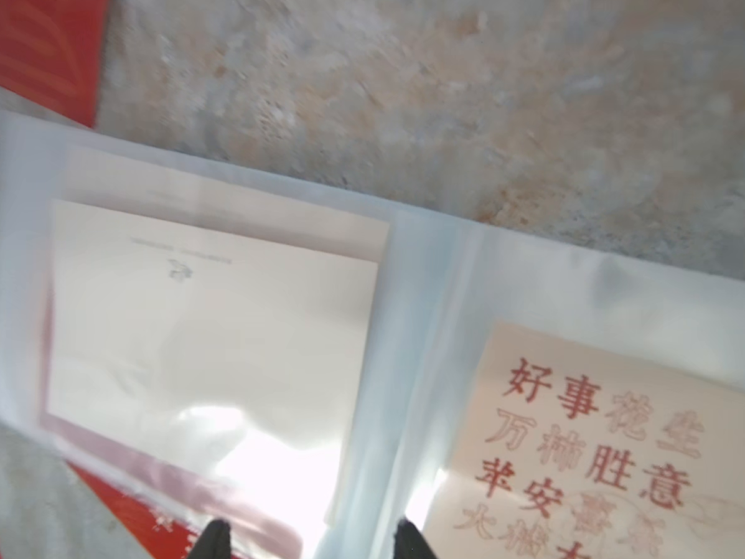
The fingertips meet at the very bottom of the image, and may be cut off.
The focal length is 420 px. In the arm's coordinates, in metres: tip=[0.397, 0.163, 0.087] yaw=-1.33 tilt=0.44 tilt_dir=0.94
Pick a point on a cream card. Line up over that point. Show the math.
Cream card: at (653, 449)
Spot straight below the gripper: (368, 435)
Offset right in the picture ≈ 0.088 m
Offset up in the picture ≈ 0.005 m (measured parallel to the ground, though from here the point appears below the landing spot)
Picture right, in the arm's axes = (cos(yaw), sin(yaw)) = (cos(-1.33), sin(-1.33)) = (0.238, -0.971)
Picture up, in the arm's axes = (-sin(yaw), cos(yaw)) = (0.971, 0.238)
Move = offset right · picture right + offset up · picture up = 0.088 · (0.238, -0.971) + 0.005 · (0.971, 0.238) = (0.026, -0.084) m
Target = tip + move = (0.397, 0.163) + (0.026, -0.084) = (0.423, 0.079) m
Length of the move = √(0.026² + (-0.084)²) = 0.088 m
Lined up before the move (within 0.02 m)? 0.088 ≥ 0.02, so no
